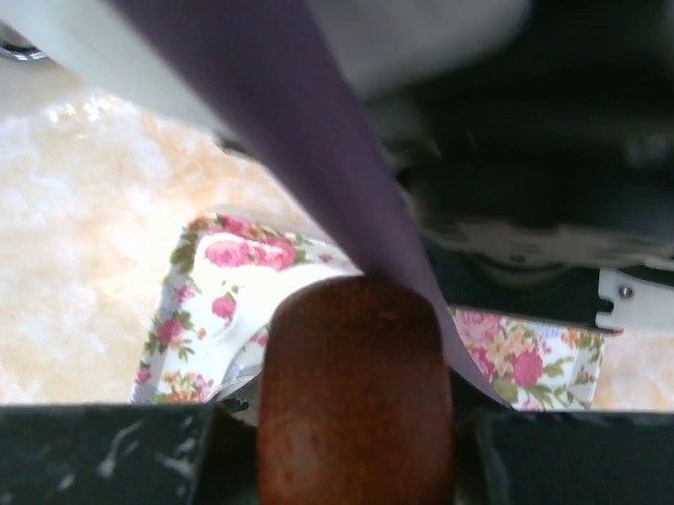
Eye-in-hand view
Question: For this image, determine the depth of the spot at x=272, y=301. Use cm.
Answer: About 30cm.

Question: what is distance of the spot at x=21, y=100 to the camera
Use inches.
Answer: About 12in.

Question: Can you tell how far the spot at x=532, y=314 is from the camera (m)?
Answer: About 0.19m.

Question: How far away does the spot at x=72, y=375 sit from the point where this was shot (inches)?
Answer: About 12in.

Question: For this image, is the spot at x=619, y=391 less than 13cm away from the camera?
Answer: No.

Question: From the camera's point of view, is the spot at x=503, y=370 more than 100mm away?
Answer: Yes.

